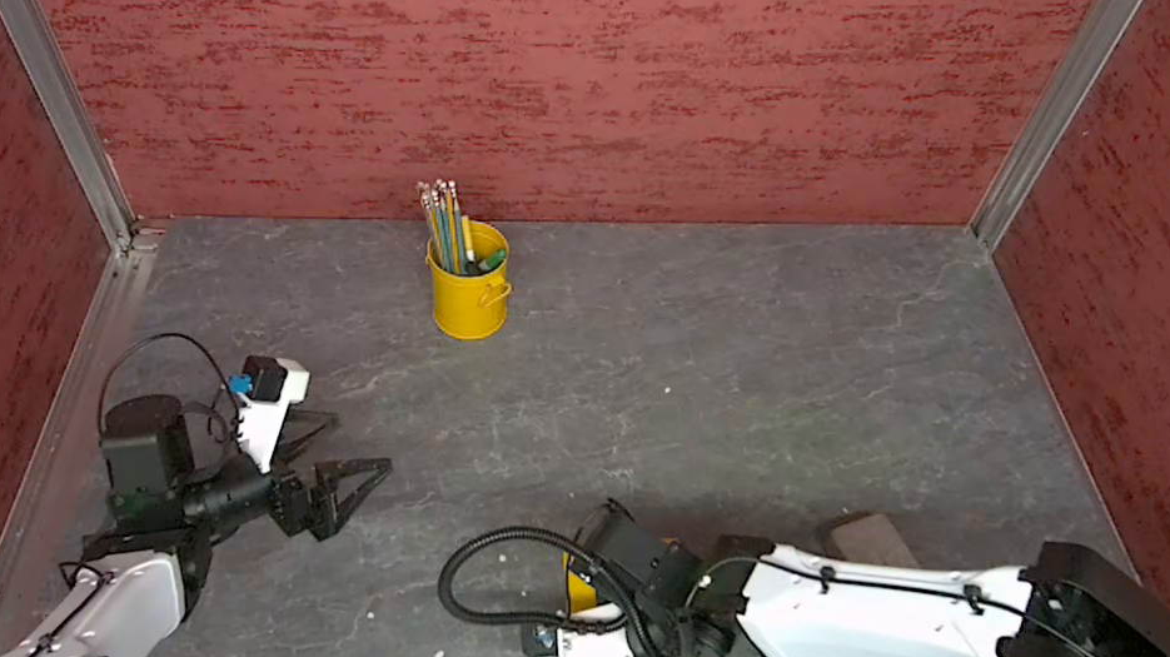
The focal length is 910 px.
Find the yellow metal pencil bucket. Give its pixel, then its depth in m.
(474, 307), 1.068 m
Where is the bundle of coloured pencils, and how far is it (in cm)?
(451, 232), 104.3 cm
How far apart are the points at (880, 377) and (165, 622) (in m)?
0.837
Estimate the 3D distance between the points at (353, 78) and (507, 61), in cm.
18.8
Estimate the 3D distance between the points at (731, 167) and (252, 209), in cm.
65.3
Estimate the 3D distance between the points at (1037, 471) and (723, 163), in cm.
51.4
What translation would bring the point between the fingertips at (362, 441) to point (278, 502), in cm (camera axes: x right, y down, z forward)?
-5.8, 4.1, -7.7
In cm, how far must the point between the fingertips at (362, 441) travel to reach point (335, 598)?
18.1
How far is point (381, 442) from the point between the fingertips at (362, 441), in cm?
18.4
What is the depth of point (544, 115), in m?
1.120
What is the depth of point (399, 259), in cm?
120.2
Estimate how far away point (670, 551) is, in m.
0.695
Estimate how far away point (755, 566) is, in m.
0.620
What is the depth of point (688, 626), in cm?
63.0
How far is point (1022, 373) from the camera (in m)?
1.093
